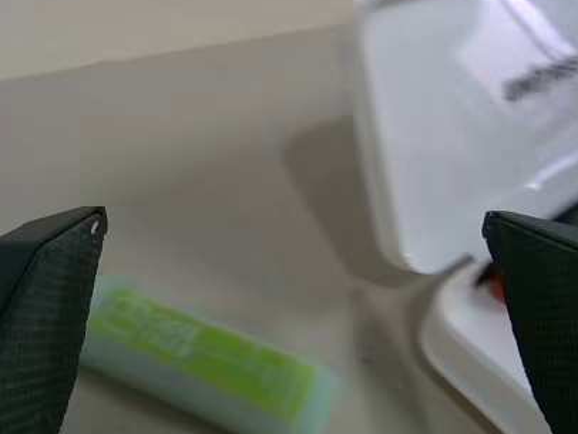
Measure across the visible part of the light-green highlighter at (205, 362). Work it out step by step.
Physical span: about 1.9 cm
Edges: (185, 410), (222, 327)
Apparent span = sqrt((222 - 185)^2 + (410 - 327)^2) = 91 px
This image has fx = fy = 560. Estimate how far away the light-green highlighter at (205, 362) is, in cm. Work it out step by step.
Depth = focal length * physical span / apparent span = 560 * 1.9 / 91 = 11.7 cm
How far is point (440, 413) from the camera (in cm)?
12.6
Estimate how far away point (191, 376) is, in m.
0.117
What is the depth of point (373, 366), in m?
0.134
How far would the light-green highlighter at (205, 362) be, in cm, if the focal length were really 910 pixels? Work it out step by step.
Depth = focal length * physical span / apparent span = 910 * 1.9 / 91 = 19.0 cm
